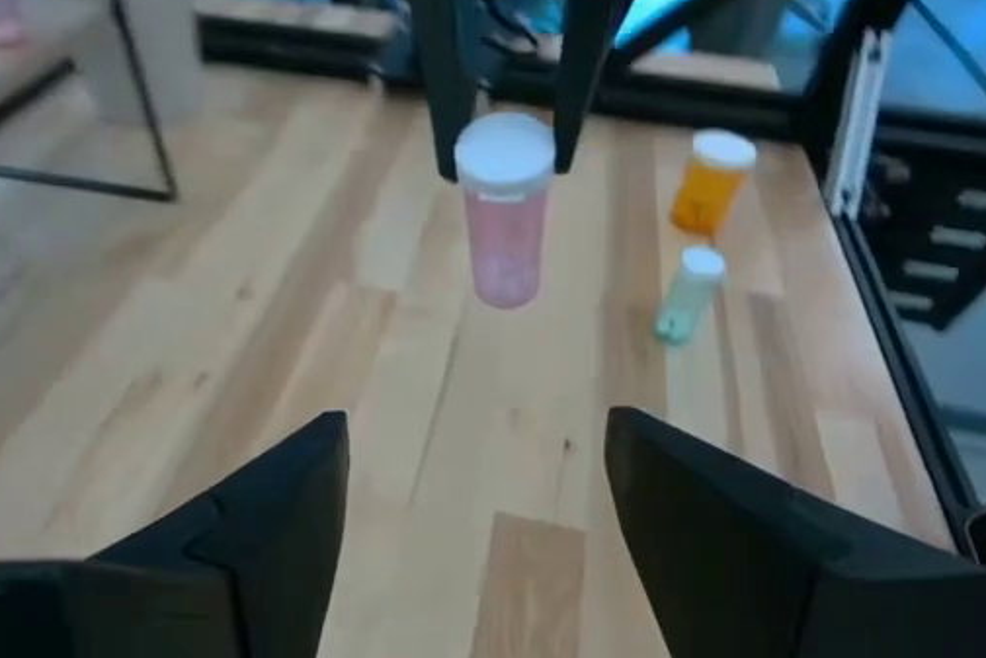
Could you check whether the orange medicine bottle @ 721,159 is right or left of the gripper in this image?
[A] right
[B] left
A
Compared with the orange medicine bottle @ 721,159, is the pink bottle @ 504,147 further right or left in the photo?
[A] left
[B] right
A
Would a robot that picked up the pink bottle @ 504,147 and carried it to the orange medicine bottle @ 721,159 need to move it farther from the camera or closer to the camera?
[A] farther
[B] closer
A
